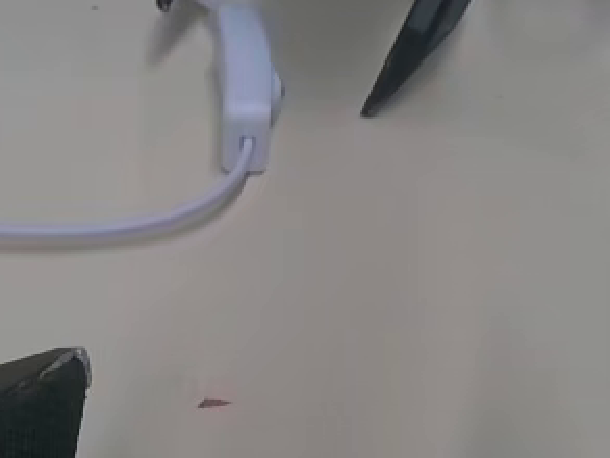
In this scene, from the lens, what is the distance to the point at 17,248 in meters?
0.21

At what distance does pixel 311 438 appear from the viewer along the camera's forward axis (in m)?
0.18

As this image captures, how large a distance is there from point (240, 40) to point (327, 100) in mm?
33

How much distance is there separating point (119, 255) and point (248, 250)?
0.03m

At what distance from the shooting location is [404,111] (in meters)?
0.27

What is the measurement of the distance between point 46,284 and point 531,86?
0.17 metres

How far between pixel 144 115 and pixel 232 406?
10.8 centimetres

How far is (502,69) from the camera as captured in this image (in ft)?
0.94

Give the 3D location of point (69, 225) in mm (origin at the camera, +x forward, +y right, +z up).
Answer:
(217, -62, 1)

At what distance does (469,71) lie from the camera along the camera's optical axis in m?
0.28

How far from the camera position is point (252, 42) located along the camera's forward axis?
10.40 inches

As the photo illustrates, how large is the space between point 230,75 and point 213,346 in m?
0.09

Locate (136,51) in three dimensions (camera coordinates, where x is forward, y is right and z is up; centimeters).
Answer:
(28.0, -5.6, 5.9)

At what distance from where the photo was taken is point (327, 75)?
0.28 metres

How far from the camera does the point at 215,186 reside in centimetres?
23.1

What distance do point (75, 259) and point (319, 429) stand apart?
0.08m

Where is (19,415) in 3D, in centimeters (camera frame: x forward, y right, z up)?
(7.9, -2.8, -1.8)

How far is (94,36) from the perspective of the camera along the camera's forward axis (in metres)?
0.28
